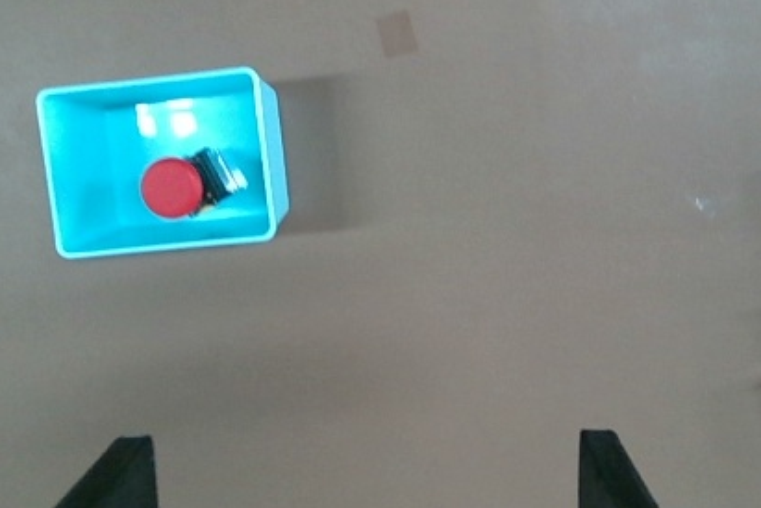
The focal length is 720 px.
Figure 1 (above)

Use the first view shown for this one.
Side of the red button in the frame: left.
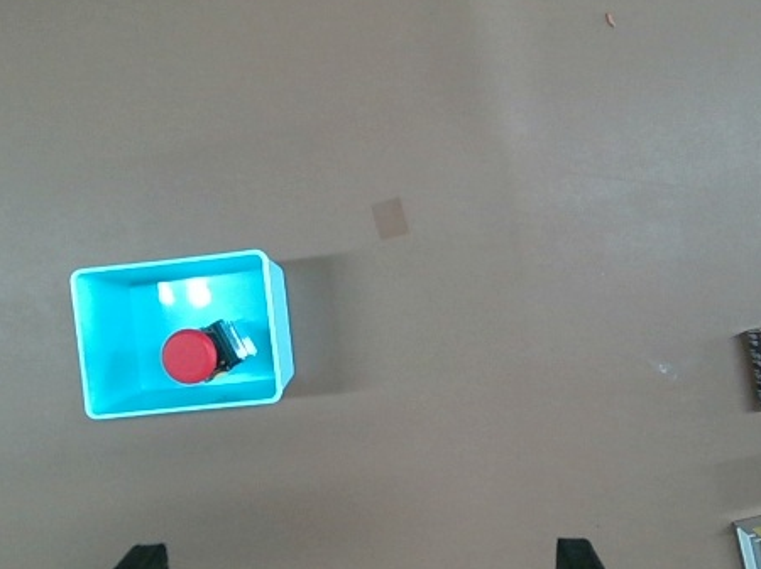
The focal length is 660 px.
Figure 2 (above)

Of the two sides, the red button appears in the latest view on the left.
